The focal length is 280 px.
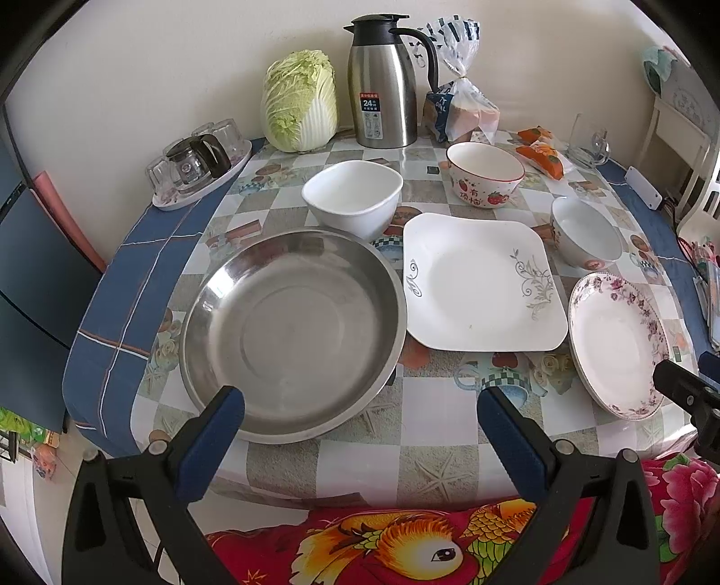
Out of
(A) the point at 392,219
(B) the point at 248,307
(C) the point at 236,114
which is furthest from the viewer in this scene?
(C) the point at 236,114

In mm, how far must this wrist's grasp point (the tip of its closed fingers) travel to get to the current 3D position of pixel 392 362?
88

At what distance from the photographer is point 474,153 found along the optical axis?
1.132 ft

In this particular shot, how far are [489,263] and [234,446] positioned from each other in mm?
327

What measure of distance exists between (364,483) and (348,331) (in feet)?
0.470

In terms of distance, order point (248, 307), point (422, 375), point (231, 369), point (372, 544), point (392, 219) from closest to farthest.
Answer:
point (372, 544) → point (422, 375) → point (231, 369) → point (248, 307) → point (392, 219)

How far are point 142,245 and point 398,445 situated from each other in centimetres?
56.3

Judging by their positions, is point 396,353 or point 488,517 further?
point 396,353

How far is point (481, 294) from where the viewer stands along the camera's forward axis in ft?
0.874

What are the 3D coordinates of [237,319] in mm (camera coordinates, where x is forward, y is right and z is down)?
(293, -138, 11)

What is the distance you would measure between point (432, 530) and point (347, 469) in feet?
0.320

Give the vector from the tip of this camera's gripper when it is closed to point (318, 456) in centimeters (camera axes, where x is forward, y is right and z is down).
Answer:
(7.6, -3.4, 8.8)

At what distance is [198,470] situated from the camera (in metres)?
0.062

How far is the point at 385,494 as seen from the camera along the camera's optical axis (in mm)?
185

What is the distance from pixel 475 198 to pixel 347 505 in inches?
14.92

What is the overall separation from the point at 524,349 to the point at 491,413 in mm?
150

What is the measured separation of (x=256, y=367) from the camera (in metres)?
0.259

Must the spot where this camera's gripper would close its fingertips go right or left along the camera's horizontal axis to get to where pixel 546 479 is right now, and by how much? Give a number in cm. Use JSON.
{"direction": "right", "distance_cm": 5.2}

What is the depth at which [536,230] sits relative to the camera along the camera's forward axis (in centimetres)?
31.5

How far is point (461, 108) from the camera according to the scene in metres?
0.355

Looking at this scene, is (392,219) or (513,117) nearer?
(392,219)

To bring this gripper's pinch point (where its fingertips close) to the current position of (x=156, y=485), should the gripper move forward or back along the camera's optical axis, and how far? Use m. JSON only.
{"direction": "back", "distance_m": 0.085}

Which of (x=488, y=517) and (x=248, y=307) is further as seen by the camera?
(x=248, y=307)

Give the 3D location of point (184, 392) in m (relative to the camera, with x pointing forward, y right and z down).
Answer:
(0.250, -0.192, 0.091)

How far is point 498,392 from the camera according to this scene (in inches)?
3.65

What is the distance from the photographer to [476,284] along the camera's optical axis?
274mm

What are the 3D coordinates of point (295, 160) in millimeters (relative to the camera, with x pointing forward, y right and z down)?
(471, -123, -288)
